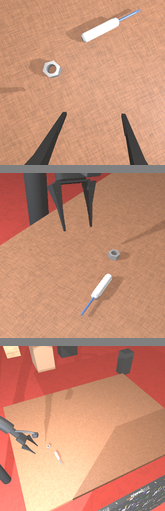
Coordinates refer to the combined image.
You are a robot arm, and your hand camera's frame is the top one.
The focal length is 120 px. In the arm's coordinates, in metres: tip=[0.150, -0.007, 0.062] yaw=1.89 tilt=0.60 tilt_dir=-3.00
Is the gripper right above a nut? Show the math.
Nut: at (48, 67)
Going straight down, the gripper lands at: (92, 107)
Offset right in the image ~ -0.079 m
Offset up in the image ~ 0.068 m
Image right, in the arm's axes = (cos(yaw), sin(yaw)) = (cos(1.89), sin(1.89)) = (-0.314, 0.949)
Image up, in the arm's axes = (-sin(yaw), cos(yaw)) = (-0.949, -0.314)
Move = offset right * image right + offset up * image up = -0.079 * (-0.314, 0.949) + 0.068 * (-0.949, -0.314) = (-0.040, -0.096) m
New position = tip + move = (0.150, -0.007) + (-0.040, -0.096) = (0.110, -0.103) m
Length of the move = sqrt((-0.040)**2 + (-0.096)**2) = 0.104 m
Lined up (within 0.02 m)? 0.104 >= 0.02, so no
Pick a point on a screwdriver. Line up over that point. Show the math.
Screwdriver: at (104, 28)
Going straight down, the gripper lands at: (92, 107)
Offset right in the image ~ 0.016 m
Offset up in the image ~ 0.142 m
Image right, in the arm's axes = (cos(yaw), sin(yaw)) = (cos(1.89), sin(1.89)) = (-0.314, 0.949)
Image up, in the arm's axes = (-sin(yaw), cos(yaw)) = (-0.949, -0.314)
Move = offset right * image right + offset up * image up = 0.016 * (-0.314, 0.949) + 0.142 * (-0.949, -0.314) = (-0.140, -0.029) m
New position = tip + move = (0.150, -0.007) + (-0.140, -0.029) = (0.010, -0.036) m
Length of the move = sqrt((-0.140)**2 + (-0.029)**2) = 0.143 m
Lined up before moving (within 0.02 m)? 0.143 >= 0.02, so no
